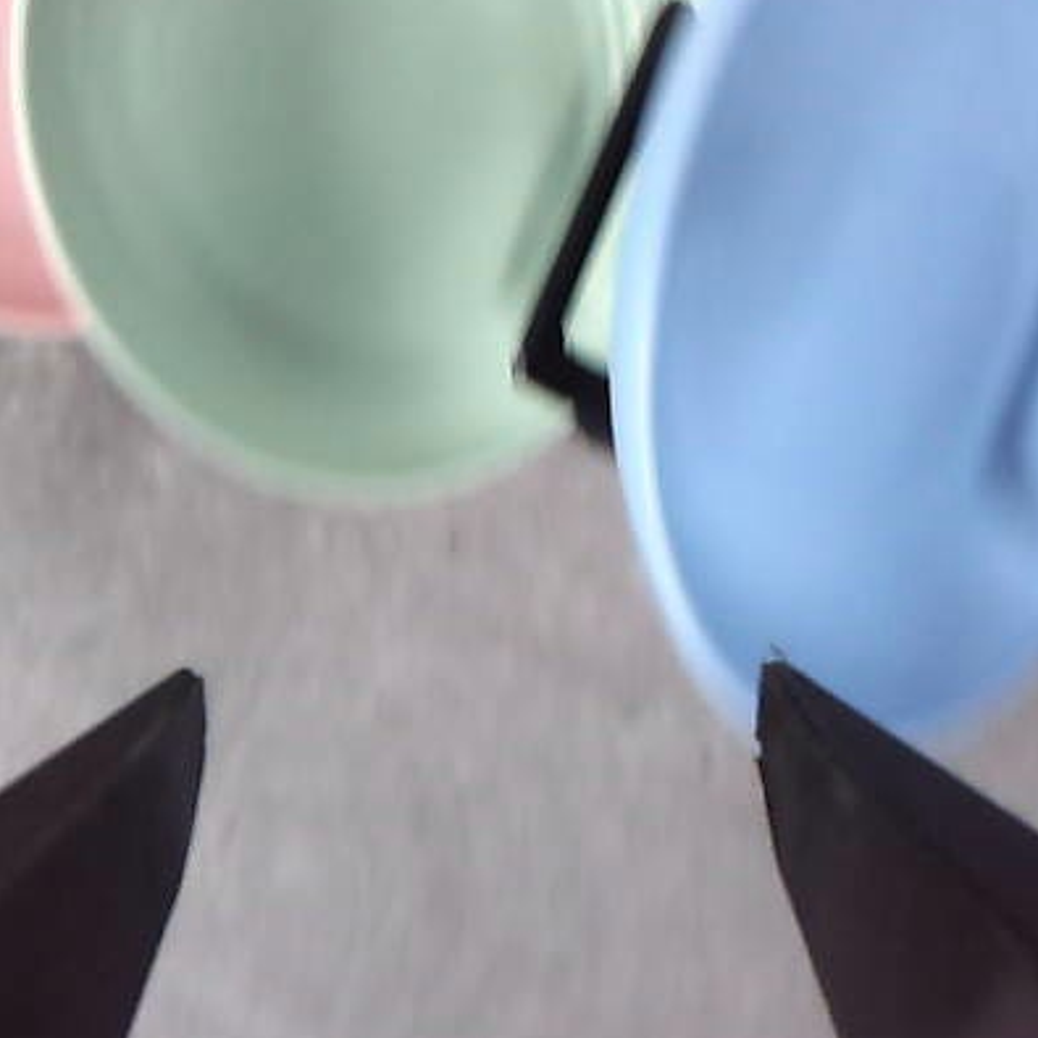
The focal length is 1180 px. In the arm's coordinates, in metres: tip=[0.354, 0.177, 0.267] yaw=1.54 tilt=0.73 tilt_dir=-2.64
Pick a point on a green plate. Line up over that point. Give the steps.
Green plate: at (337, 122)
Where the gripper would land: (705, 711)
Offset right in the picture ~ -0.098 m
Offset up in the picture ~ 0.149 m
Picture right, in the arm's axes = (cos(yaw), sin(yaw)) = (cos(1.54), sin(1.54)) = (0.031, 1.000)
Picture up, in the arm's axes = (-sin(yaw), cos(yaw)) = (-1.000, 0.031)
Move = offset right * picture right + offset up * picture up = -0.098 * (0.031, 1.000) + 0.149 * (-1.000, 0.031) = (-0.152, -0.093) m
Target = tip + move = (0.354, 0.177) + (-0.152, -0.093) = (0.202, 0.084) m
Length of the move = sqrt((-0.152)**2 + (-0.093)**2) = 0.178 m
Lined up to begin with (within 0.02 m)? 0.178 >= 0.02, so no
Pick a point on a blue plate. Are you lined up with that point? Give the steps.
Blue plate: at (928, 269)
Where the gripper would land: (705, 711)
Offset right in the picture ~ 0.041 m
Offset up in the picture ~ 0.096 m
Picture right, in the arm's axes = (cos(yaw), sin(yaw)) = (cos(1.54), sin(1.54)) = (0.031, 1.000)
Picture up, in the arm's axes = (-sin(yaw), cos(yaw)) = (-1.000, 0.031)
Move = offset right * picture right + offset up * picture up = 0.041 * (0.031, 1.000) + 0.096 * (-1.000, 0.031) = (-0.095, 0.044) m
Target = tip + move = (0.354, 0.177) + (-0.095, 0.044) = (0.259, 0.221) m
Length of the move = sqrt((-0.095)**2 + 0.044**2) = 0.105 m
Lined up (within 0.02 m)? 0.105 >= 0.02, so no
